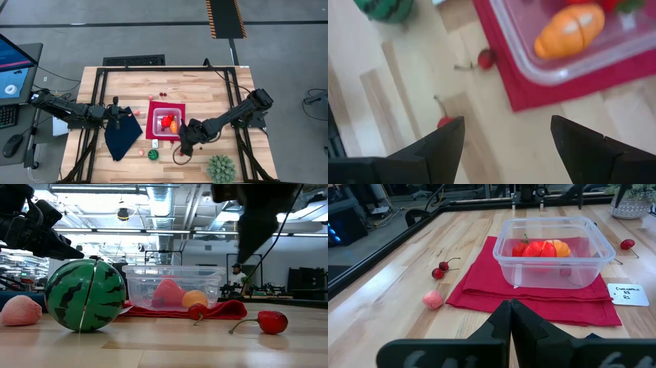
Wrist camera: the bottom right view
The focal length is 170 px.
(1) Is the target, the red strawberry at x=519, y=250, left or right of where the fingers are?
Solution: right
(2) fingertips to the red strawberry at x=519, y=250, forward component along the tool axis only (cm)? A rough figure will do. Write numbers in words.
Solution: twenty-four centimetres
